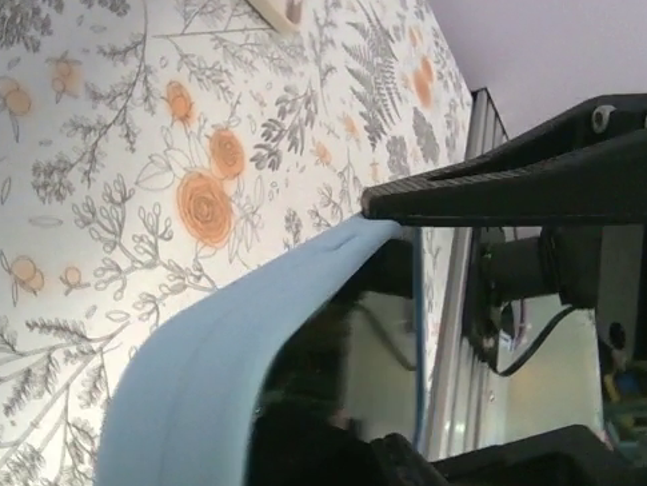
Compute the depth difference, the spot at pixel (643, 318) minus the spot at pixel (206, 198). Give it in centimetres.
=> -13.7
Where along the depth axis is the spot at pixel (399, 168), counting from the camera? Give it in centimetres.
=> 51.9
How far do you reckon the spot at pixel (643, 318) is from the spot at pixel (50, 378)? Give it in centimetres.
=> 19.1
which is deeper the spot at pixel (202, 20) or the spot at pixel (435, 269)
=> spot at pixel (435, 269)
